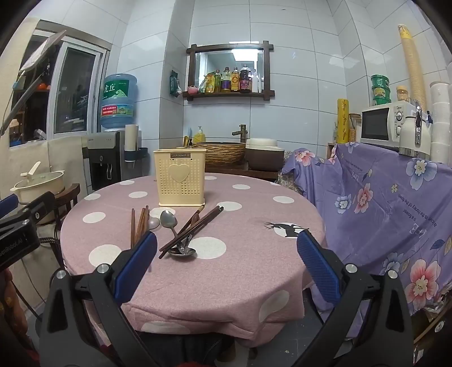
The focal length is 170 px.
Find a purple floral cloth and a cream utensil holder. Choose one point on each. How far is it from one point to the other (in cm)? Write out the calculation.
Purple floral cloth: pixel (366, 186), depth ≈ 66.2 cm
Cream utensil holder: pixel (179, 168), depth ≈ 44.6 cm
Difference in the image plane ≈ 82.7 cm
Depth difference = 66.2 - 44.6 = 21.6 cm
Total distance = √(difference in the image plane² + depth difference²) = √(82.7² + 21.6²) = 85.5 cm
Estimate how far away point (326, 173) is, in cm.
90.6
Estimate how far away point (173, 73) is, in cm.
112.3
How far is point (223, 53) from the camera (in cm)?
125.3
